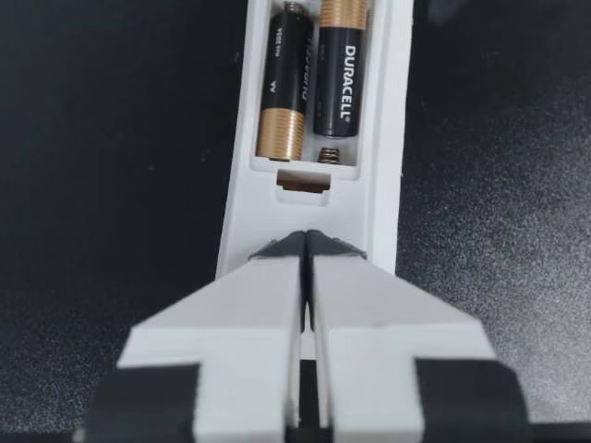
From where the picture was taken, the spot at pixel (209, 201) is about 20.1 centimeters away.
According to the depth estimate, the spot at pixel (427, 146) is 20.5 centimeters from the camera.
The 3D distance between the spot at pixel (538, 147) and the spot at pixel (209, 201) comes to 11.6 centimeters.
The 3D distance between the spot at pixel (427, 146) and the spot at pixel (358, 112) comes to 3.6 centimeters.
